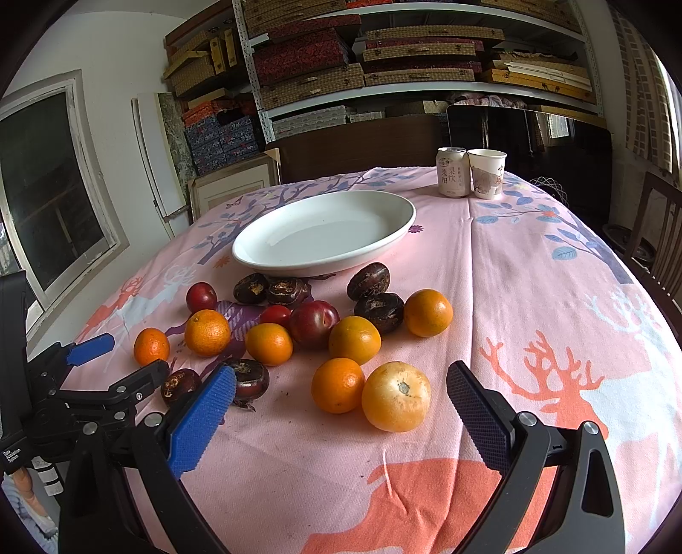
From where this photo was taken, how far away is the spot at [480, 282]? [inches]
9.2 inches

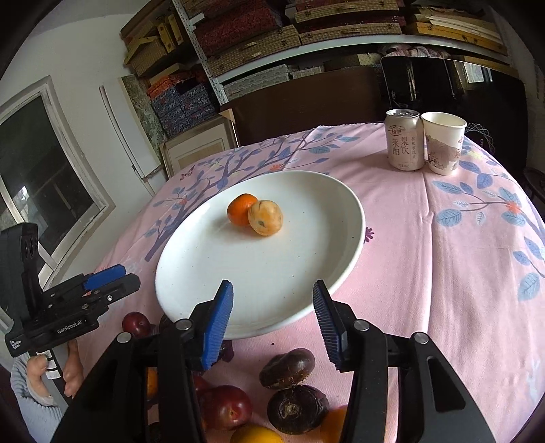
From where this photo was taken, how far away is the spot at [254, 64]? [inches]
33.8 inches

